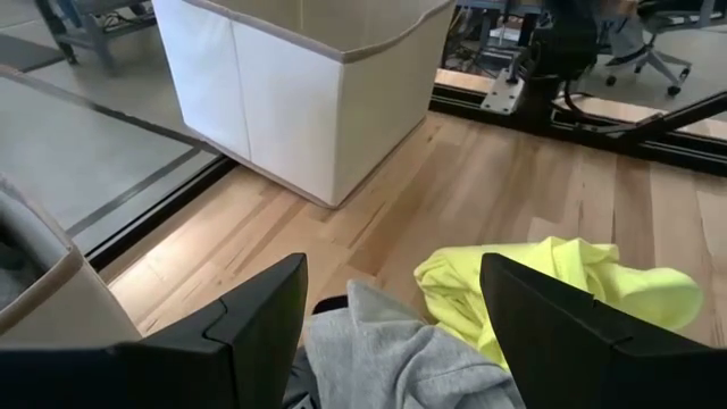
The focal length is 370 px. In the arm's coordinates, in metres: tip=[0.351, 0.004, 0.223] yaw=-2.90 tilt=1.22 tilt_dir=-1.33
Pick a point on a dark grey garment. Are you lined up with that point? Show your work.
Dark grey garment: pixel (301, 390)
Where the gripper would land, going straight down: below the image
Gap right in the image ≈ -0.065 m
Gap up in the image ≈ 0.060 m
Image right, in the arm's axes = (cos(yaw), sin(yaw)) = (cos(-2.90), sin(-2.90)) = (-0.971, -0.239)
Image up, in the arm's axes = (-sin(yaw), cos(yaw)) = (0.239, -0.971)
Move = gap right × image right + gap up × image up = -0.065 × (-0.971, -0.239) + 0.060 × (0.239, -0.971) = (0.077, -0.043) m
Goal = tip + move = (0.351, 0.004) + (0.077, -0.043) = (0.428, -0.039) m
Distance to move = √(0.077² + (-0.043)²) = 0.088 m
Lined up (within 0.02 m)? 0.088 ≥ 0.02, so no
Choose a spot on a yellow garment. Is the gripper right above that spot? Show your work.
Yellow garment: pixel (450, 294)
Where the gripper would land, going straight down: below the image
Gap right in the image ≈ 0.064 m
Gap up in the image ≈ 0.135 m
Image right, in the arm's axes = (cos(yaw), sin(yaw)) = (cos(-2.90), sin(-2.90)) = (-0.971, -0.239)
Image up, in the arm's axes = (-sin(yaw), cos(yaw)) = (0.239, -0.971)
Move = gap right × image right + gap up × image up = 0.064 × (-0.971, -0.239) + 0.135 × (0.239, -0.971) = (-0.030, -0.146) m
Goal = tip + move = (0.351, 0.004) + (-0.030, -0.146) = (0.321, -0.142) m
Distance to move = √((-0.030)² + (-0.146)²) = 0.149 m
Lined up (within 0.02 m)? 0.149 ≥ 0.02, so no
